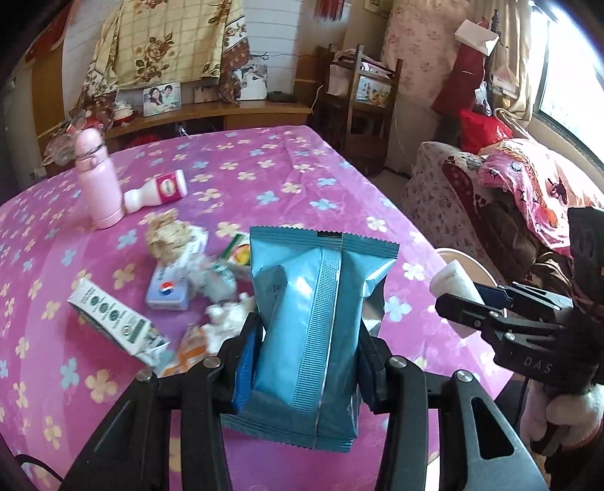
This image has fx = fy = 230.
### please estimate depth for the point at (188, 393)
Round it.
6 cm

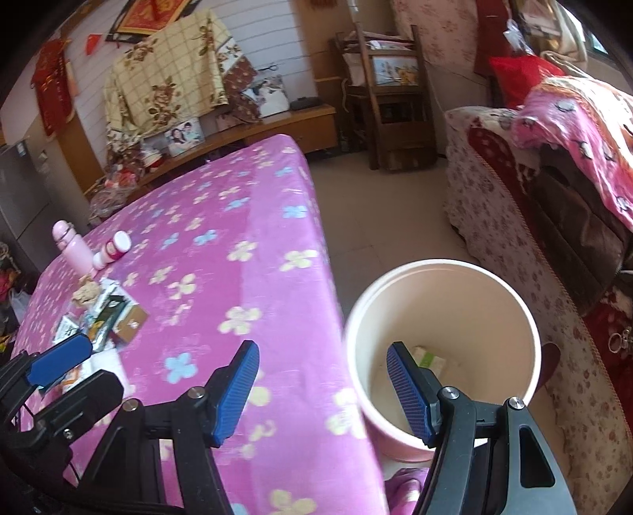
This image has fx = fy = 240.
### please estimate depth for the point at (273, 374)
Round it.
19 cm

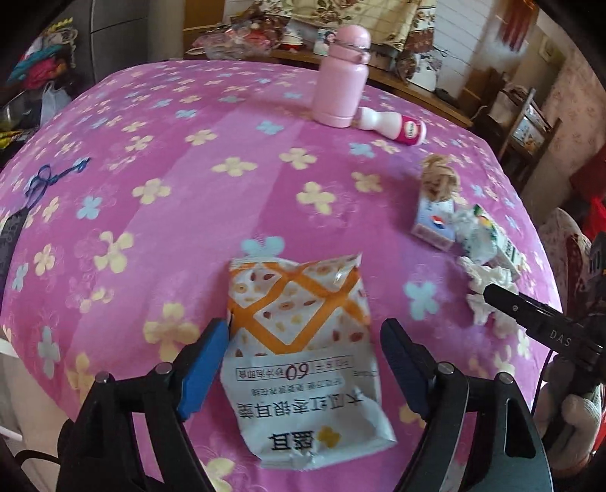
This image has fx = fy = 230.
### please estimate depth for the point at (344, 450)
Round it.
9 cm

